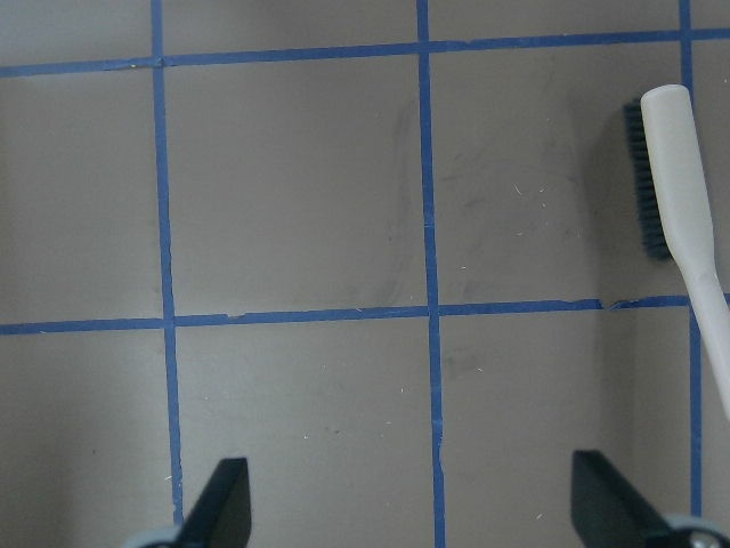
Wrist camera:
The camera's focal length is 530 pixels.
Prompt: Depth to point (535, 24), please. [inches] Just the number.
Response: 18

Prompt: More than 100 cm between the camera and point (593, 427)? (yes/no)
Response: no

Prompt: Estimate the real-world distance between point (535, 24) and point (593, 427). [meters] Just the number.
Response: 0.37

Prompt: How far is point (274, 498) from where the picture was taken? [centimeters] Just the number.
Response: 49

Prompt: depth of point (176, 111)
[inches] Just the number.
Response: 19

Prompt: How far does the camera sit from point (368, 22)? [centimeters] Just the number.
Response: 47

